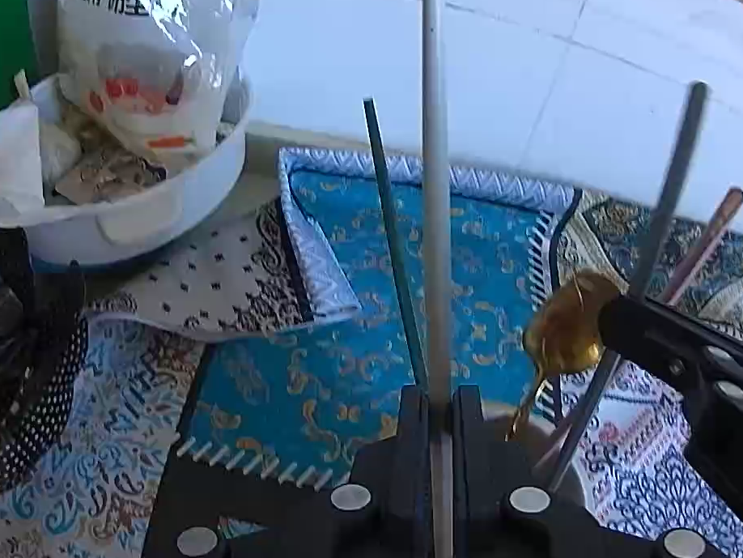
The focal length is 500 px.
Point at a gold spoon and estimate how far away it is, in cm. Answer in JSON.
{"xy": [562, 337], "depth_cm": 18.3}
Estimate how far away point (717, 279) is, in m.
0.422
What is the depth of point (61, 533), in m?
0.180
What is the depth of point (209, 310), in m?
0.282
